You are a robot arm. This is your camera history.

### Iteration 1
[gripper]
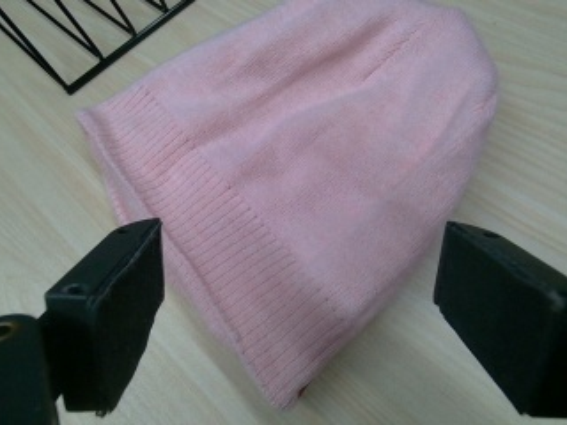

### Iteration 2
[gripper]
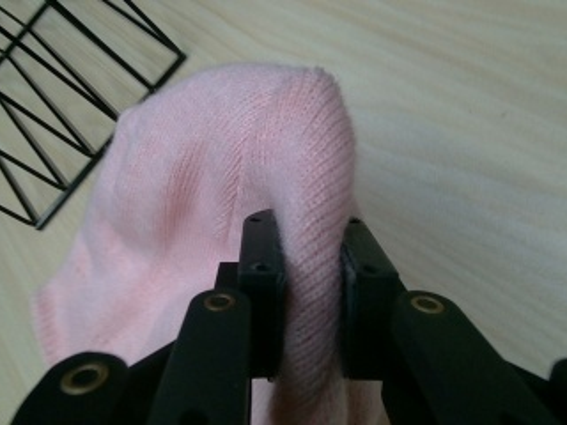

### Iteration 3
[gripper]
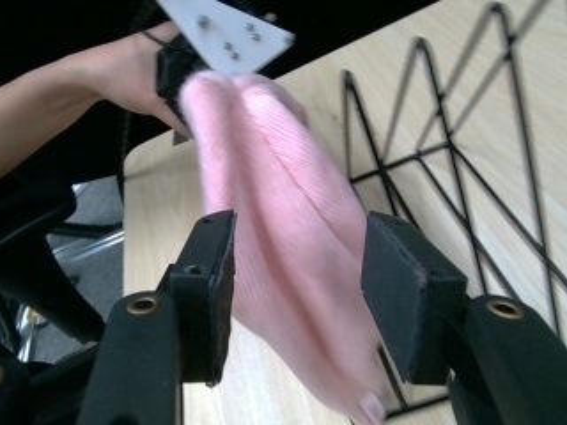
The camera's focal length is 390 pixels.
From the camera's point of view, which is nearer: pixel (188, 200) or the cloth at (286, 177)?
the cloth at (286, 177)
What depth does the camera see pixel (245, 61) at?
around 218 mm
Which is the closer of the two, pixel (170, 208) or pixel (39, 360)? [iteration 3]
pixel (170, 208)
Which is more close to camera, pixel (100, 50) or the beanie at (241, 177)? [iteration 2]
the beanie at (241, 177)
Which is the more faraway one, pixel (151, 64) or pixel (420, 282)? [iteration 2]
pixel (151, 64)
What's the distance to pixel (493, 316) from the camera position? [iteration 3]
around 67 mm
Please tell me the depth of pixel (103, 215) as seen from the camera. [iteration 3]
around 1470 mm
